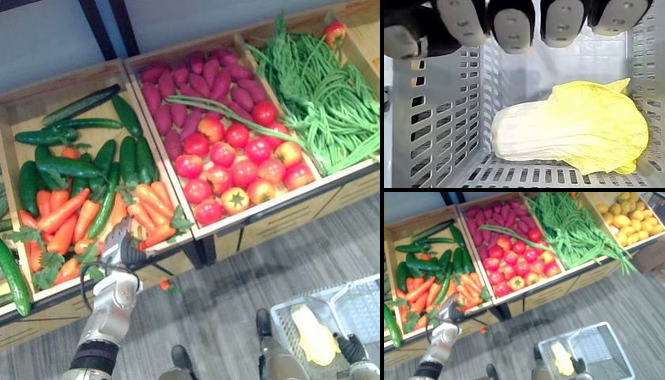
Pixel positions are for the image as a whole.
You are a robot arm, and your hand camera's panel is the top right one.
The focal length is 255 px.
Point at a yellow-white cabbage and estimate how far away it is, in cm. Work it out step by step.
Pixel: (575, 130)
Opposite edges: (491, 133), (647, 125)
Size in pixels = √((647 − 491)² + (133 − 125)²) = 156 px
Real size ≈ 20.2 cm
Depth = focal length × real size ÷ size in pixels = 255 × 20.2 ÷ 156 = 33.0 cm
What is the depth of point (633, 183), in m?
0.282
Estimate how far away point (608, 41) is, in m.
0.401
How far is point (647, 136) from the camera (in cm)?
31.1
